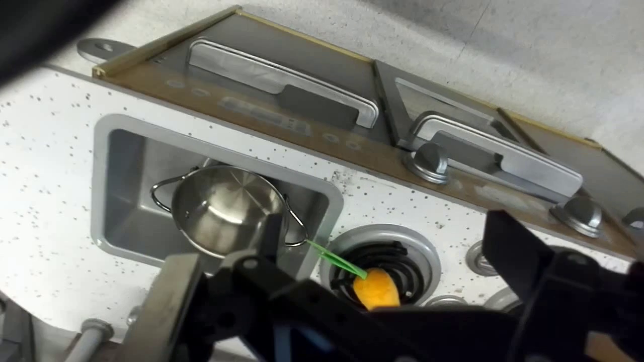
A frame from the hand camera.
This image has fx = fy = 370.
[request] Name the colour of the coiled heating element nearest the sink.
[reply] The coiled heating element is black.
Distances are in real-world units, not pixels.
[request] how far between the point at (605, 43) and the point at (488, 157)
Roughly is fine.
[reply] roughly 60 centimeters
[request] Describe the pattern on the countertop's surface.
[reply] The countertop is covered in small dark speckles.
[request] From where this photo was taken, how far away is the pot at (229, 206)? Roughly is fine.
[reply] roughly 42 centimeters
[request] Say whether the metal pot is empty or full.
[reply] It looks empty.
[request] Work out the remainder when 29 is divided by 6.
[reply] The remainder is 5.
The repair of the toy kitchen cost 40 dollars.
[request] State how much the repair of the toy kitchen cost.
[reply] The repair cost 40 dollars.
